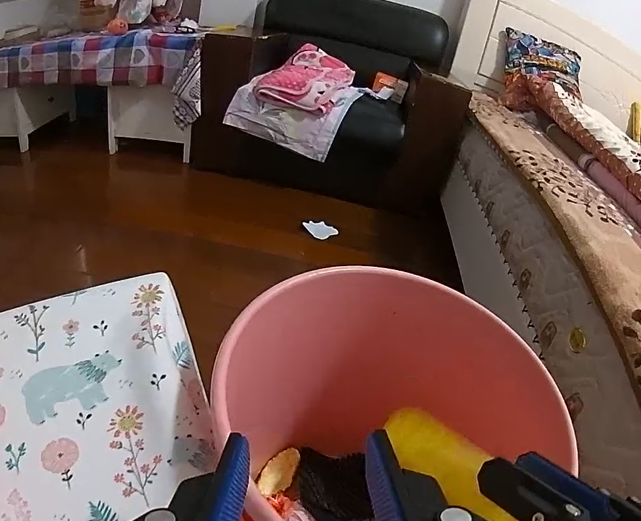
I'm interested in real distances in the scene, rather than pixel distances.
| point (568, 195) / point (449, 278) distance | 0.6 m |
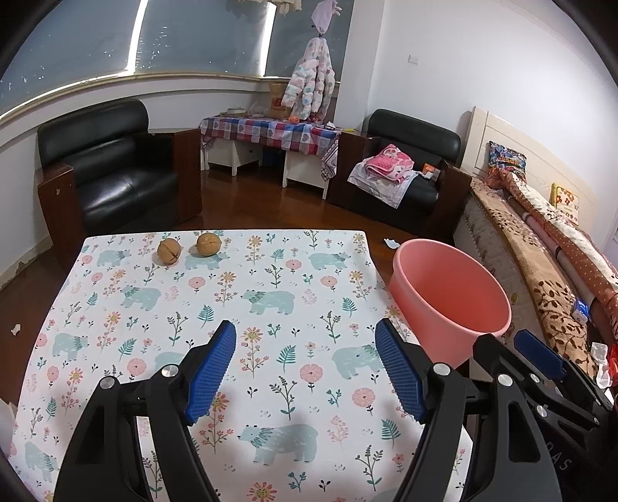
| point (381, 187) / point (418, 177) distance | 0.3 m |
